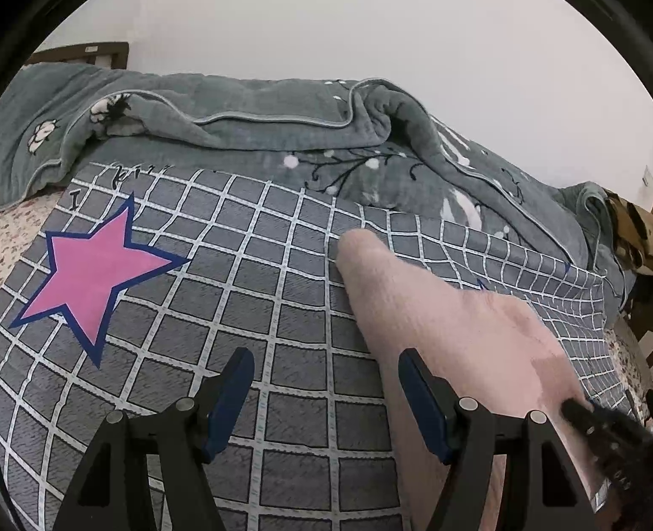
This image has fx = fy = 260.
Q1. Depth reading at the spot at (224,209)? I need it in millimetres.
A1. 262 millimetres

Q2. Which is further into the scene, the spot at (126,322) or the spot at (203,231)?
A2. the spot at (203,231)

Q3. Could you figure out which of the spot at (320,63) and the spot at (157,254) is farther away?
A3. the spot at (320,63)

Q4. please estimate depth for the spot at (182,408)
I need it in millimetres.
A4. 65 millimetres

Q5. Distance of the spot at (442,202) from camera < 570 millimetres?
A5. yes

